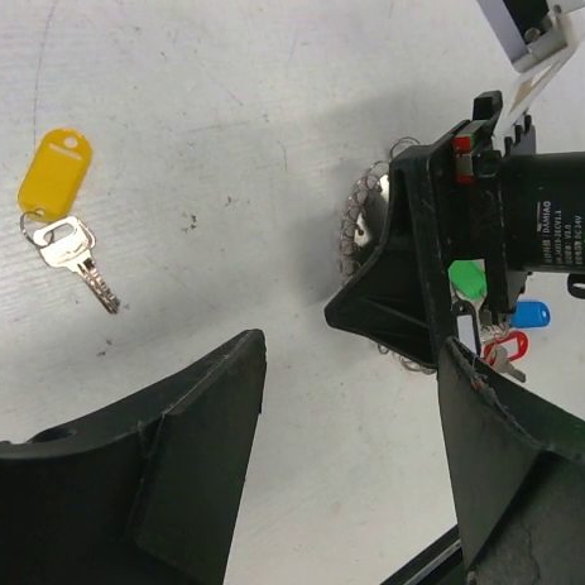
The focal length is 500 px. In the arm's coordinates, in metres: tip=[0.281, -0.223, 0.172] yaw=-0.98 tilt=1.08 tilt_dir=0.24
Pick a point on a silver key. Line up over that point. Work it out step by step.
Silver key: at (70, 250)
Going straight down, the gripper lands at: (212, 337)
Gap right in the image ≈ -0.073 m
Gap up in the image ≈ 0.043 m
Image right, in the arm's axes = (cos(yaw), sin(yaw)) = (cos(-0.98), sin(-0.98)) = (0.557, -0.830)
Image up, in the arm's axes = (-sin(yaw), cos(yaw)) = (0.830, 0.557)
Move = gap right × image right + gap up × image up = -0.073 × (0.557, -0.830) + 0.043 × (0.830, 0.557) = (-0.005, 0.085) m
Target = tip + move = (0.281, -0.223) + (-0.005, 0.085) = (0.276, -0.138) m
Length of the move = √((-0.005)² + 0.085²) = 0.085 m
Lined up before the move (within 0.02 m)? 0.085 ≥ 0.02, so no
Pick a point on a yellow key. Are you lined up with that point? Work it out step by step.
Yellow key: at (47, 192)
Going straight down, the gripper lands at: (212, 337)
Gap right in the image ≈ -0.084 m
Gap up in the image ≈ 0.070 m
Image right, in the arm's axes = (cos(yaw), sin(yaw)) = (cos(-0.98), sin(-0.98)) = (0.557, -0.830)
Image up, in the arm's axes = (-sin(yaw), cos(yaw)) = (0.830, 0.557)
Move = gap right × image right + gap up × image up = -0.084 × (0.557, -0.830) + 0.070 × (0.830, 0.557) = (0.011, 0.109) m
Target = tip + move = (0.281, -0.223) + (0.011, 0.109) = (0.292, -0.114) m
Length of the move = √(0.011² + 0.109²) = 0.110 m
Lined up (within 0.02 m)? 0.110 ≥ 0.02, so no
